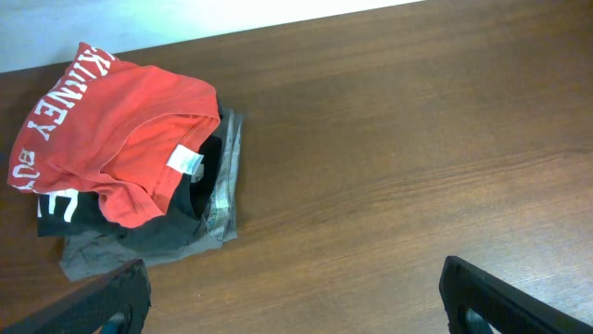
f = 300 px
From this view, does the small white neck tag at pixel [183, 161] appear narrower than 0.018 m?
No
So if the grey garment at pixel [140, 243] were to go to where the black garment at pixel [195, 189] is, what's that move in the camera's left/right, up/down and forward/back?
Right: 0.05 m, up: 0.06 m and forward: 0.07 m
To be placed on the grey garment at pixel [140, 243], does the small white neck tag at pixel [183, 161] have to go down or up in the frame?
Down
